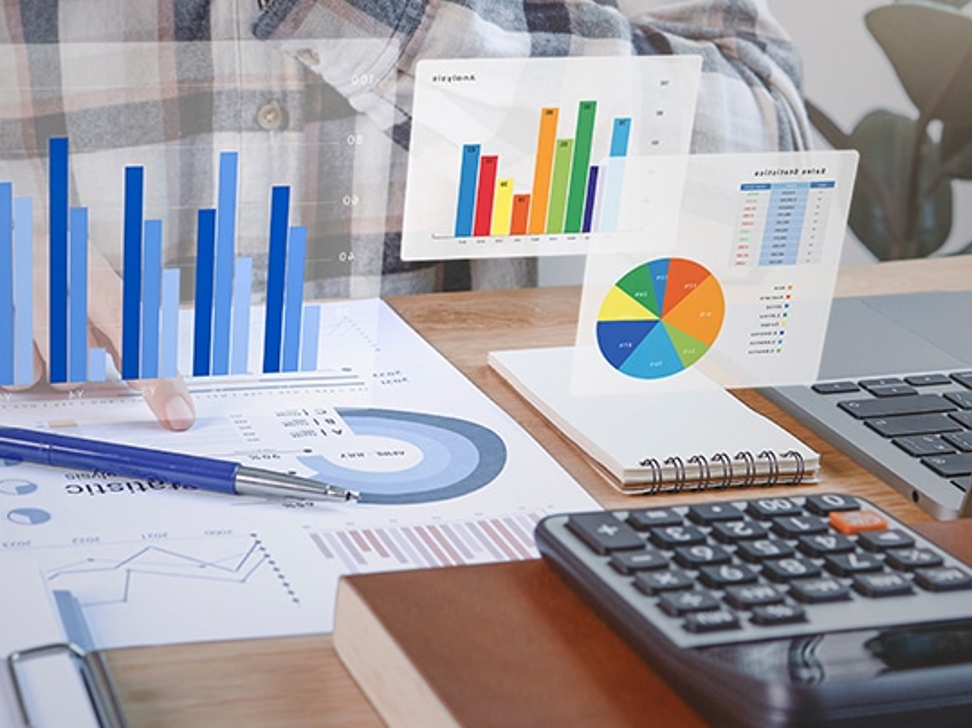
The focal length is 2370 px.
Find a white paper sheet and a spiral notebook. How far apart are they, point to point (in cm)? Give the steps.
White paper sheet: pixel (238, 539), depth ≈ 72.9 cm
Spiral notebook: pixel (660, 429), depth ≈ 80.4 cm
Gap across the image ≈ 14.8 cm
Depth gap = 80.4 - 72.9 = 7.5 cm
Straight-line distance = sqrt(gap across the image^2 + depth gap^2) = sqrt(14.8^2 + 7.5^2) = 16.6 cm
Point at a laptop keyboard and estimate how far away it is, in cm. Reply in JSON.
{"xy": [926, 415], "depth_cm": 82.4}
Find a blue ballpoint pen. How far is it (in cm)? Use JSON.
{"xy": [110, 458], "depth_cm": 76.0}
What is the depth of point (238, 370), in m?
0.805
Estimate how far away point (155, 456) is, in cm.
76.2
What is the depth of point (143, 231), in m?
0.775
